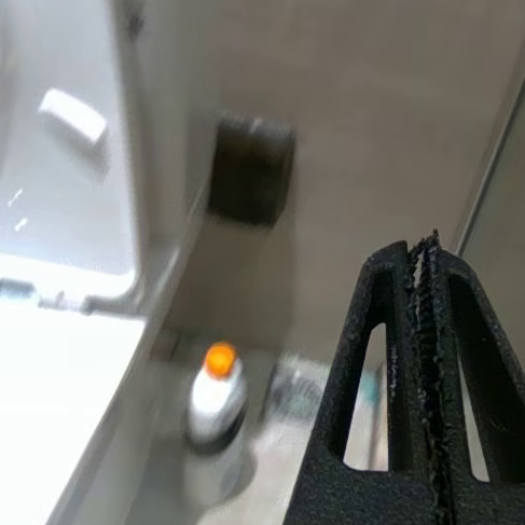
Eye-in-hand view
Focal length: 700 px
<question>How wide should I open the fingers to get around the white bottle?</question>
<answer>65 millimetres.</answer>
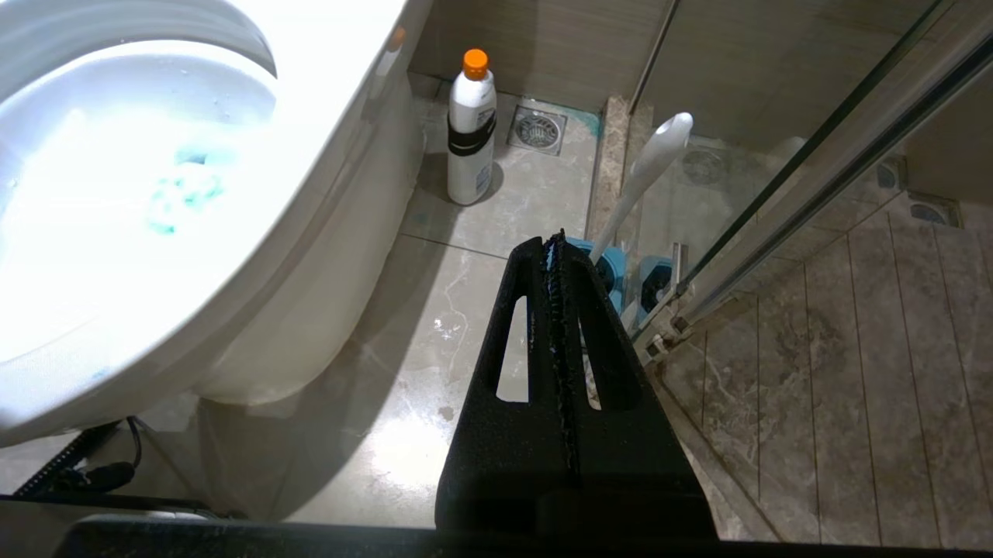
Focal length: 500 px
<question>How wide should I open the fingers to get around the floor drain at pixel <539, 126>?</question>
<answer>97 millimetres.</answer>
